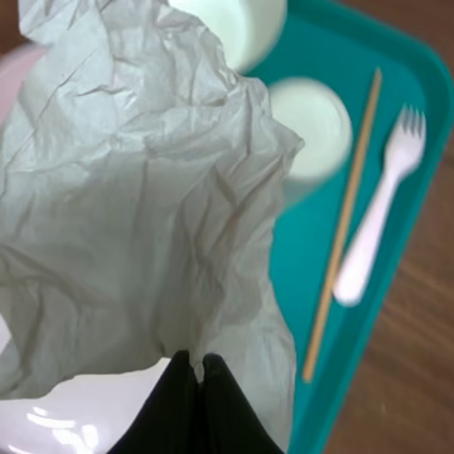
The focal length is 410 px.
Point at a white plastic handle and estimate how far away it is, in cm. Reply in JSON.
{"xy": [358, 259], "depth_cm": 30.2}
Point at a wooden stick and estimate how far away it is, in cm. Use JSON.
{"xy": [351, 194], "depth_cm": 30.4}
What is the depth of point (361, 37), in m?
0.31
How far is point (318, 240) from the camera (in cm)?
30.8
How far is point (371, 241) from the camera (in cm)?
30.3
